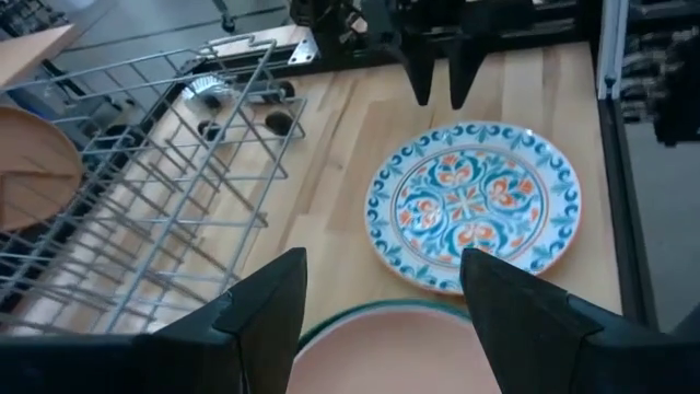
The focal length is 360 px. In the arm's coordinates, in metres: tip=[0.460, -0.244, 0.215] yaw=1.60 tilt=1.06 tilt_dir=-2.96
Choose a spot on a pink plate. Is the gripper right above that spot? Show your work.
Pink plate: at (382, 350)
Spot straight below the gripper: below the picture
Error right in the picture ≈ -0.036 m
Error up in the picture ≈ 0.025 m
Picture right, in the arm's axes = (cos(yaw), sin(yaw)) = (cos(1.60), sin(1.60)) = (-0.029, 1.000)
Picture up, in the arm's axes = (-sin(yaw), cos(yaw)) = (-1.000, -0.029)
Move = error right × picture right + error up × picture up = -0.036 × (-0.029, 1.000) + 0.025 × (-1.000, -0.029) = (-0.024, -0.037) m
New position = tip + move = (0.460, -0.244) + (-0.024, -0.037) = (0.436, -0.281) m
Distance to move = √((-0.024)² + (-0.037)²) = 0.044 m
Lined up (within 0.02 m)? 0.044 ≥ 0.02, so no
